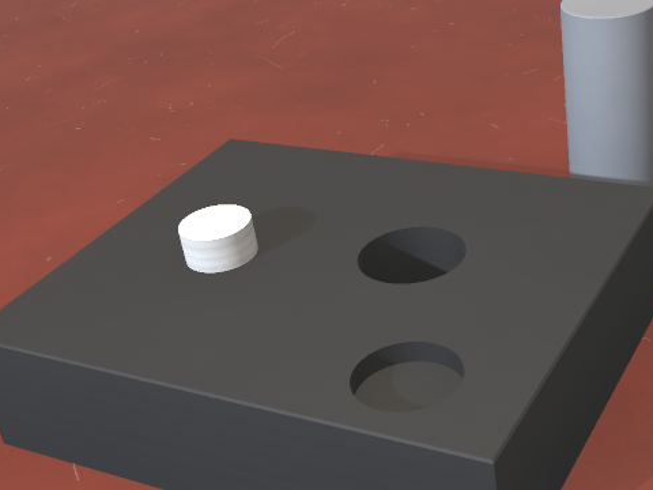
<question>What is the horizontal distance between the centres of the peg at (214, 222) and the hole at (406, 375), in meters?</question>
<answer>0.074</answer>
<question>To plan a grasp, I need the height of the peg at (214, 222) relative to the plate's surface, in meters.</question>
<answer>0.009</answer>
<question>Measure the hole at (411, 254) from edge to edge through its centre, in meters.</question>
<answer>0.026</answer>
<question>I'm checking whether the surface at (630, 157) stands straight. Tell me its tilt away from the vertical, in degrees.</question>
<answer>0</answer>
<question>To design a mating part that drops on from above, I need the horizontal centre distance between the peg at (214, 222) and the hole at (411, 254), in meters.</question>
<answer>0.048</answer>
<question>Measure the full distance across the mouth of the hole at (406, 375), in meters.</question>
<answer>0.023</answer>
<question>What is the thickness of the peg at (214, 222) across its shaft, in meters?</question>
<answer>0.018</answer>
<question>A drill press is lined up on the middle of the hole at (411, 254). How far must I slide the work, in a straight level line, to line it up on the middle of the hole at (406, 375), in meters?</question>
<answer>0.048</answer>
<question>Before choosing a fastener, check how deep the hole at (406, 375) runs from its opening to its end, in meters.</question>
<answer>0.005</answer>
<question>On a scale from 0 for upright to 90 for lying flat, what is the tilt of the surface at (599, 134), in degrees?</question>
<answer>0</answer>
